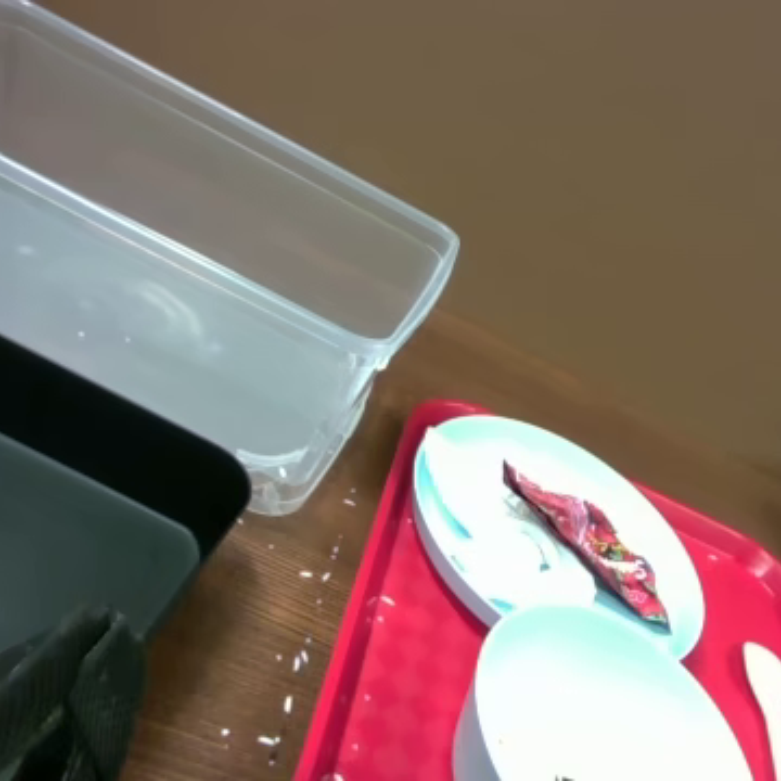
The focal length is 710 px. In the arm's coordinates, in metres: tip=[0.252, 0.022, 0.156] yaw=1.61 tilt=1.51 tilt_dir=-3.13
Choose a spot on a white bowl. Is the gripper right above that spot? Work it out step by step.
White bowl: pixel (586, 708)
Spot straight below the gripper: below the picture
Gap right in the picture: about 0.126 m
Gap up in the picture: about 0.123 m
Picture right, in the arm's axes = (cos(yaw), sin(yaw)) = (cos(1.61), sin(1.61)) = (-0.039, 0.999)
Picture up, in the arm's axes = (-sin(yaw), cos(yaw)) = (-0.999, -0.039)
Move = gap right * picture right + gap up * picture up = 0.126 * (-0.039, 0.999) + 0.123 * (-0.999, -0.039) = (-0.128, 0.121) m
Goal = tip + move = (0.252, 0.022) + (-0.128, 0.121) = (0.124, 0.143) m
Distance to move = sqrt((-0.128)^2 + 0.121^2) = 0.176 m
Lined up (within 0.02 m)? 0.176 >= 0.02, so no
